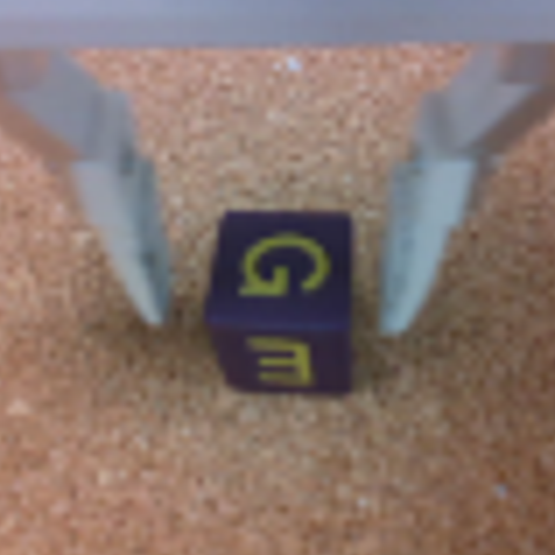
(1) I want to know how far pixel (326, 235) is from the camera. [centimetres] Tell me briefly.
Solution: 17.6 cm.
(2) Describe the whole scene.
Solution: A dark purple cube with yellow letters on it sits on a speckled, tan-brown surface that looks like cork. Two pale grey gripper fingers reach in from the top corners, one on each side of the cube. The picture is rather blurry, and a grey bar runs along its top edge.
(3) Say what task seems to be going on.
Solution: The gripper seems to be lined up to pick up the lettered cube between its open fingers.
